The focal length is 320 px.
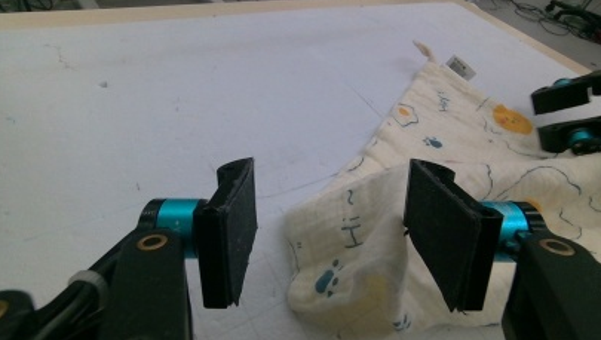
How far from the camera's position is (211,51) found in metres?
0.289

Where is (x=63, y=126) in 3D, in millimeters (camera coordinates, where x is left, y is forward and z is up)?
(150, 201, 27)

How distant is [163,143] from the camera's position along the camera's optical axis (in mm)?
207

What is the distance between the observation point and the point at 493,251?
6.9 cm

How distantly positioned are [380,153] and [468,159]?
0.074 m

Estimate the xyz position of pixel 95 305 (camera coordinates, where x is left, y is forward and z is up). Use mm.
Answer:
(38, 60, -25)

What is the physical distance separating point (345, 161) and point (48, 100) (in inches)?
8.08

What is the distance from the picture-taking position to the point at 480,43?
41.7cm

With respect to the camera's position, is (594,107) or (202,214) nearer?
(202,214)

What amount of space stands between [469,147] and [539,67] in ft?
0.793

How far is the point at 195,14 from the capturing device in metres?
0.330

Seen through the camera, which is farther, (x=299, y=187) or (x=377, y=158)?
(x=377, y=158)

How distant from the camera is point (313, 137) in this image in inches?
9.35

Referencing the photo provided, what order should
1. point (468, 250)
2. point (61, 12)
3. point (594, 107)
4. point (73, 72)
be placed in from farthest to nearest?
point (594, 107) → point (61, 12) → point (73, 72) → point (468, 250)

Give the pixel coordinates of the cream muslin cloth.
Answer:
[371,242]

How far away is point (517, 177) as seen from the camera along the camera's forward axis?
0.186m

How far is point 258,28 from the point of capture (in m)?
0.333

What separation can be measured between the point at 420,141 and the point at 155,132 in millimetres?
195
